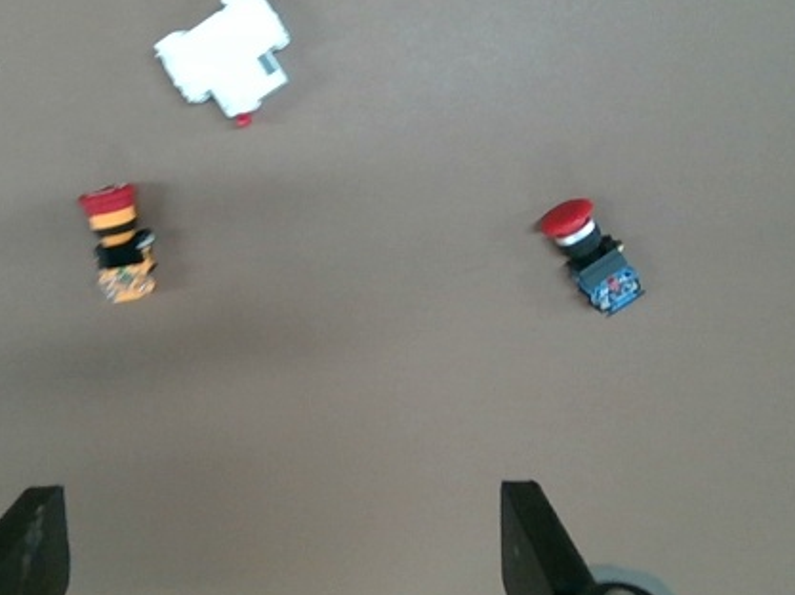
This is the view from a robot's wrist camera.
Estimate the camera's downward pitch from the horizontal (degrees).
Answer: 75°
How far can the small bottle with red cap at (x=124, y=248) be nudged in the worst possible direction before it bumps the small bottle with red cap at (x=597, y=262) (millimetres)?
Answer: 263 millimetres
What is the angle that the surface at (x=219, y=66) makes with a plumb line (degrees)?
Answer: 88°
